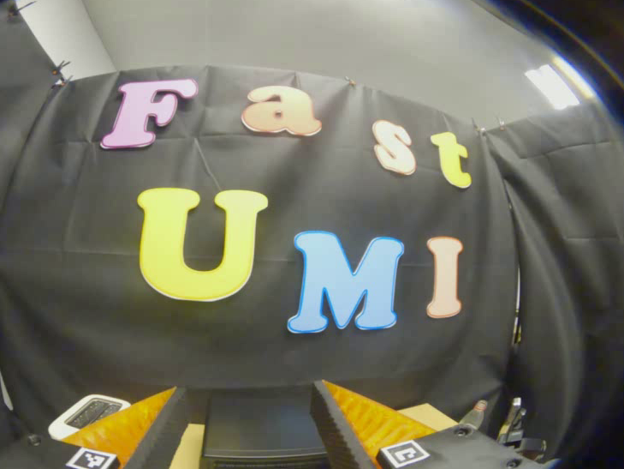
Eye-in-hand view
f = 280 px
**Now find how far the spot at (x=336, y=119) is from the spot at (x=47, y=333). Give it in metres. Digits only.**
1.232

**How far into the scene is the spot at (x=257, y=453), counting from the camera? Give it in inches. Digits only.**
12.4

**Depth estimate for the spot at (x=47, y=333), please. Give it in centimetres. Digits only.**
45.7

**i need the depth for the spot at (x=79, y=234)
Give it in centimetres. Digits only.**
56.5

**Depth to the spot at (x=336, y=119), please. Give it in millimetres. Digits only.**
904

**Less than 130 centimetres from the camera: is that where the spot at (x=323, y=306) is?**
yes

